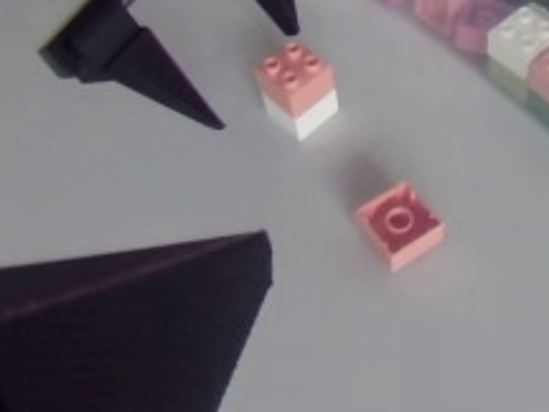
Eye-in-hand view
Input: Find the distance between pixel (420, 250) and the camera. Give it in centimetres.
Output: roughly 27.9 cm
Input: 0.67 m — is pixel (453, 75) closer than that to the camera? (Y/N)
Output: Y
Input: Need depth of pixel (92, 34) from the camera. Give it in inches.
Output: roughly 10.0 in
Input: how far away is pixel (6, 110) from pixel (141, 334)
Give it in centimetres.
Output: roughly 38.2 cm
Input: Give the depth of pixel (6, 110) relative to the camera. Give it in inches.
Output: roughly 15.7 in
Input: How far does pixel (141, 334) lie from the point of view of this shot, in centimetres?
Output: roughly 7.4 cm
